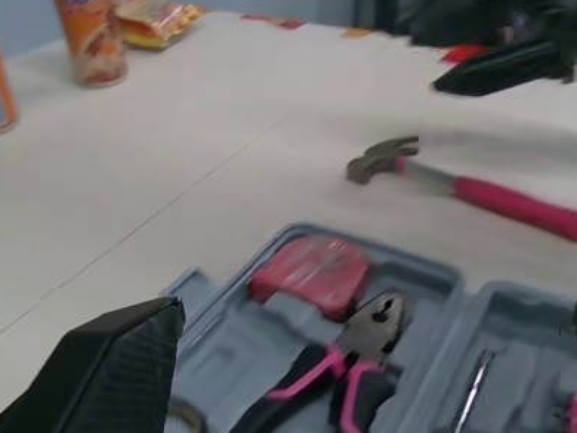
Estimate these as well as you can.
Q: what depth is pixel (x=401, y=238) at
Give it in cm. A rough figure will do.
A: 39 cm
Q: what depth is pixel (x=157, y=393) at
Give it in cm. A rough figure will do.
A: 9 cm
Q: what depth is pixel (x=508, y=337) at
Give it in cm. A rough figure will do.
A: 30 cm
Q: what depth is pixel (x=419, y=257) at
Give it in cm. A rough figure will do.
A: 35 cm
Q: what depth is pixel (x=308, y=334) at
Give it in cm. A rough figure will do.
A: 30 cm
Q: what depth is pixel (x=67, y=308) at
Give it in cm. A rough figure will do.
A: 36 cm
